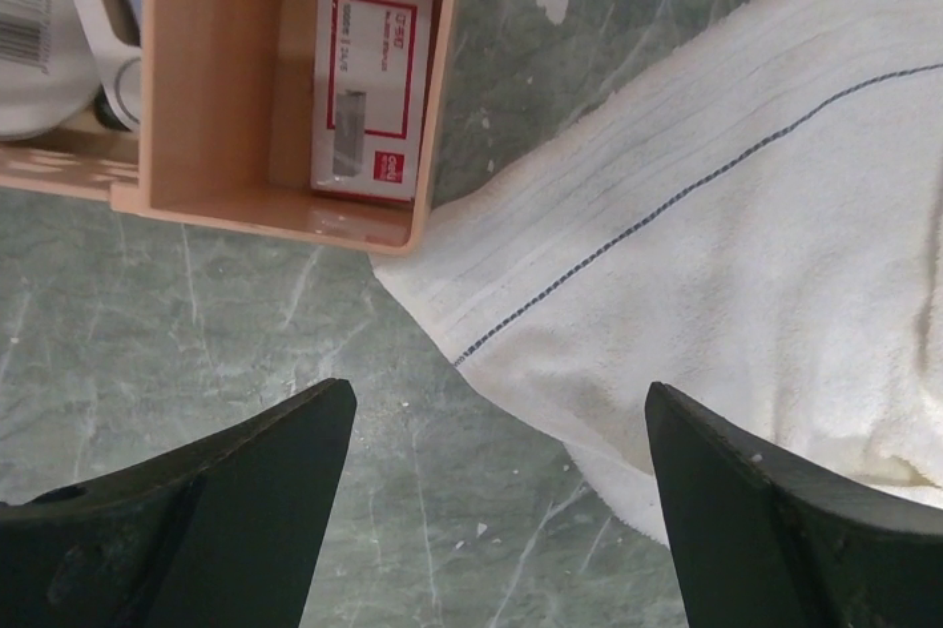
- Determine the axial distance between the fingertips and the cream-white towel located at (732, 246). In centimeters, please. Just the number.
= 9.8
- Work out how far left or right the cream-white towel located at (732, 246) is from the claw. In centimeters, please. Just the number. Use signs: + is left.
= -9.4
